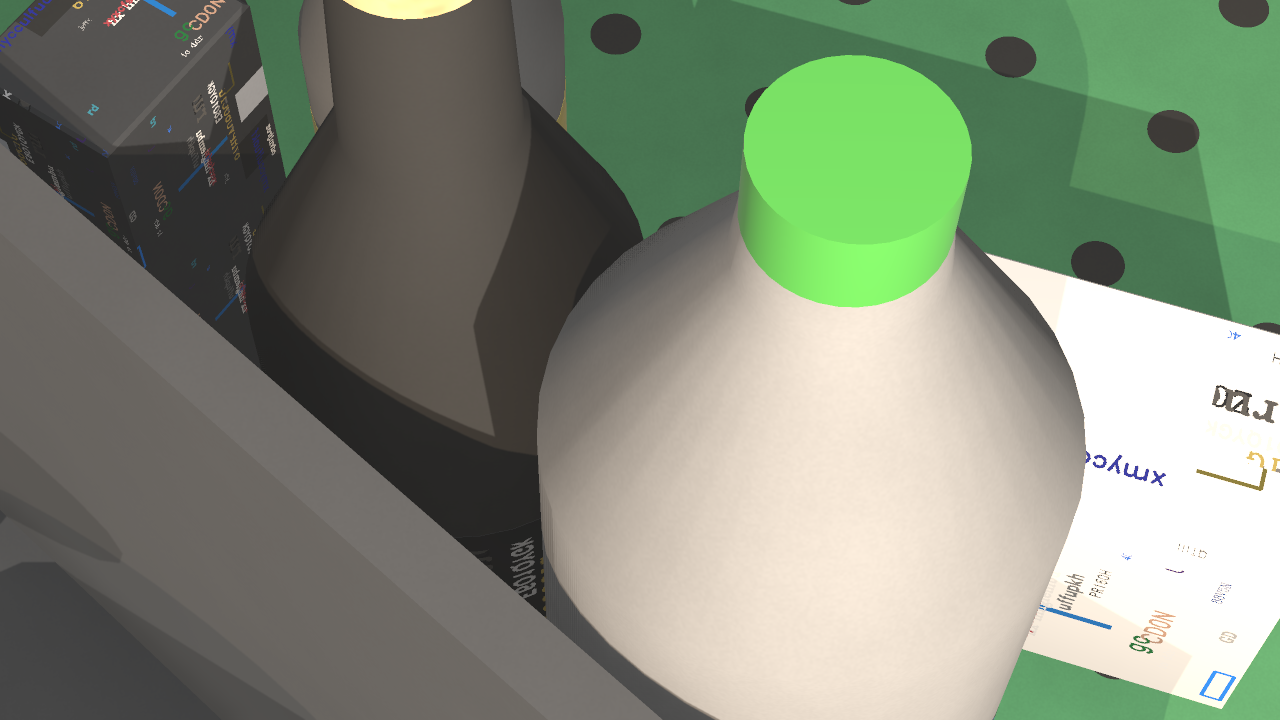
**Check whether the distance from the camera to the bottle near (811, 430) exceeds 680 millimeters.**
No.

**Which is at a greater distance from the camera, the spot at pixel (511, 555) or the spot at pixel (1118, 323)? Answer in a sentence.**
The spot at pixel (1118, 323) is farther.

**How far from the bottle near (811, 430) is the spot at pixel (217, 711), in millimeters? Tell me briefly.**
Roughly 299 millimeters.

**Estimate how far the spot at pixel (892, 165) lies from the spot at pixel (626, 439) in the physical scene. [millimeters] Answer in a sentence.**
I'd say 68 millimeters.

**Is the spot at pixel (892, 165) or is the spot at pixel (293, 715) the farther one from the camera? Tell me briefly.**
Probably the spot at pixel (293, 715).

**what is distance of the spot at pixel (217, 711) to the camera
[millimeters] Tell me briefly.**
About 591 millimeters from the camera.

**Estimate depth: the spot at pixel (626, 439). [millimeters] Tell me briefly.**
353 millimeters, roughly.

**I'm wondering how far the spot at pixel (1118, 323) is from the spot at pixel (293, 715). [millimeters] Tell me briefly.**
About 215 millimeters.

